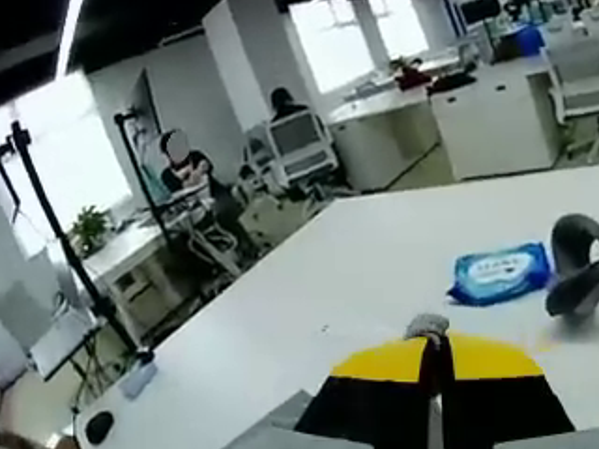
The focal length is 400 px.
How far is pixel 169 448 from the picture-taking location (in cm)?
62.7

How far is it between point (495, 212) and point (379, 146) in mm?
2855

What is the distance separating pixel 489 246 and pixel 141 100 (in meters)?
1.89

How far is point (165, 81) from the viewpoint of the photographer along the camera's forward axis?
4803 millimetres

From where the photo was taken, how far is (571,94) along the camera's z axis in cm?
195.3

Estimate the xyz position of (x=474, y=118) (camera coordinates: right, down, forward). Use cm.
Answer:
(123.1, -75.0, 253.7)

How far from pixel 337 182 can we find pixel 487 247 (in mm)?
3142

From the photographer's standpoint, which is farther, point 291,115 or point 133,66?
point 133,66

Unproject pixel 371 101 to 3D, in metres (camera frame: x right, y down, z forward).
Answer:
(0.723, -1.269, 3.909)

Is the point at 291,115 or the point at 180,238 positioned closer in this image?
the point at 180,238

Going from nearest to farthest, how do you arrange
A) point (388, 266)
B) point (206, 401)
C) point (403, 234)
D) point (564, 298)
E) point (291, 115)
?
point (564, 298) < point (206, 401) < point (388, 266) < point (403, 234) < point (291, 115)

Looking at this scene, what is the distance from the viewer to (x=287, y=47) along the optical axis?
4.68 metres

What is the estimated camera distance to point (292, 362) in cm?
71.2

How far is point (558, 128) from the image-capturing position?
93.63 inches

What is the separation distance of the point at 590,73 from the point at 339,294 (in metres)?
2.26

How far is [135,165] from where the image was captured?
6.889 ft

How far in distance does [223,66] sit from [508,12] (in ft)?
13.07

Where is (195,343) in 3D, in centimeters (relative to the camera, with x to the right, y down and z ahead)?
(-27.5, 29.8, 94.7)

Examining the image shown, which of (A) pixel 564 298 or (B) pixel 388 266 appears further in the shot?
(B) pixel 388 266

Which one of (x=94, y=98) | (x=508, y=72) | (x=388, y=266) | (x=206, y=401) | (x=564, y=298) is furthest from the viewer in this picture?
(x=94, y=98)

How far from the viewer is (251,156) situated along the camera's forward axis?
14.482 feet

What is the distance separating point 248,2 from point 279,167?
2.50m

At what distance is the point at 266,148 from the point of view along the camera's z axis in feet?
14.57
